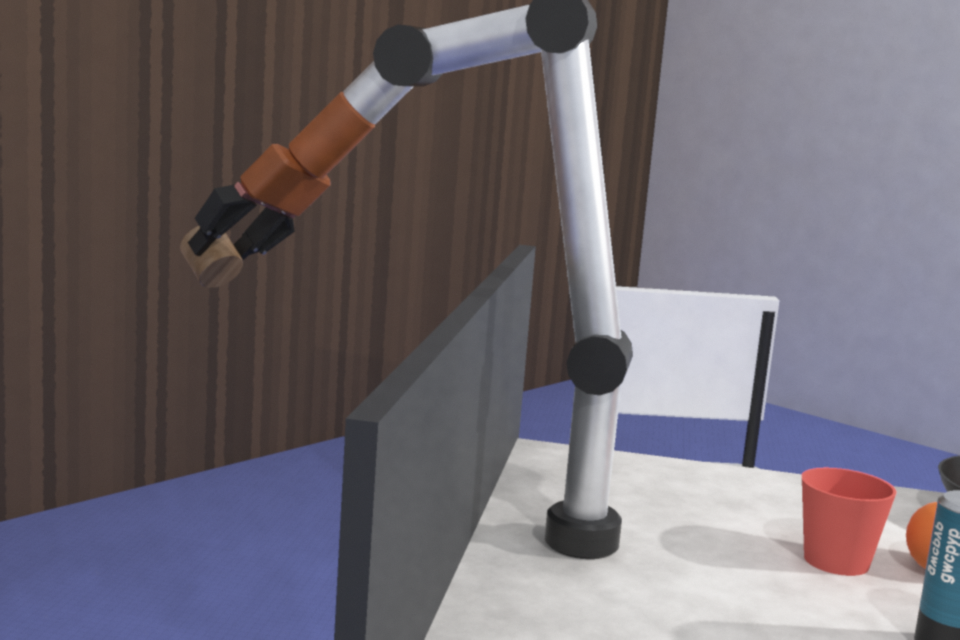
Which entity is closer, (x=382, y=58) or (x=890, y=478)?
(x=382, y=58)

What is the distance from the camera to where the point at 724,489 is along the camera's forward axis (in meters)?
1.317

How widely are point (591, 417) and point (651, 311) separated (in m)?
1.457

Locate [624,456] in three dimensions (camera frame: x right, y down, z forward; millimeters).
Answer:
(176, 167, 1404)

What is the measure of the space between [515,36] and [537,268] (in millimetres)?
3617

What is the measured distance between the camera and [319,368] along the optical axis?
386.1 cm

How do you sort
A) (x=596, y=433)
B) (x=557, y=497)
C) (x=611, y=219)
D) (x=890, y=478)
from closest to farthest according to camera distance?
(x=596, y=433) → (x=557, y=497) → (x=890, y=478) → (x=611, y=219)

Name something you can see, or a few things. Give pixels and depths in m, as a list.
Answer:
- cup [843, 520]: 1.088 m

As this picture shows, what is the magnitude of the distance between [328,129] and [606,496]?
44.0 centimetres

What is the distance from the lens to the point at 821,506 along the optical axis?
109.7 cm

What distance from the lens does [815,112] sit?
4571 mm

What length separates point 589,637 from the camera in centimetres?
94.7

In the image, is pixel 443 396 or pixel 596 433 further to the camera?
pixel 596 433

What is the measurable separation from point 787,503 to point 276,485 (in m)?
2.443

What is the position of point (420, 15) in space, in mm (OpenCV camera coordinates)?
(-201, -1027, 3882)

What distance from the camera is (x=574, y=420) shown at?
109.5 cm

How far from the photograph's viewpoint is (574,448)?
3.598 feet

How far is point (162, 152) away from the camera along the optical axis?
324.5cm
